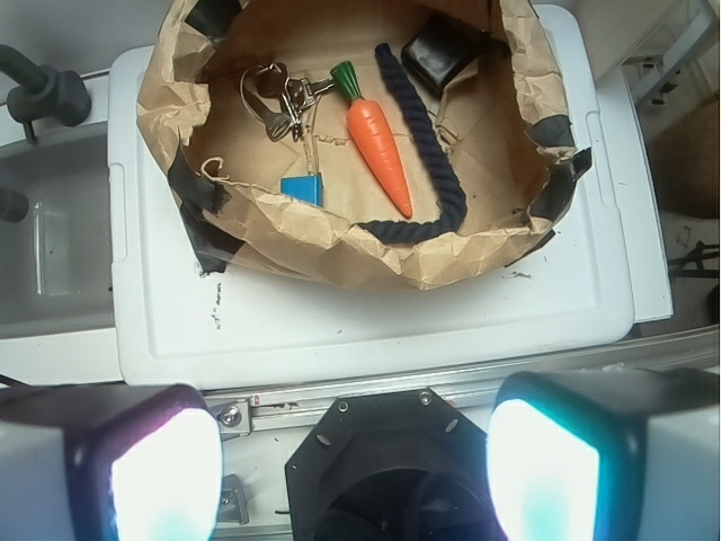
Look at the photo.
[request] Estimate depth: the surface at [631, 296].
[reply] It's 0.283 meters away.
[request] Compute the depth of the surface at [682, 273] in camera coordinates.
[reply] Depth: 0.293 meters.
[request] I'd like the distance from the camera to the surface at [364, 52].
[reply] I'd say 0.305 meters.
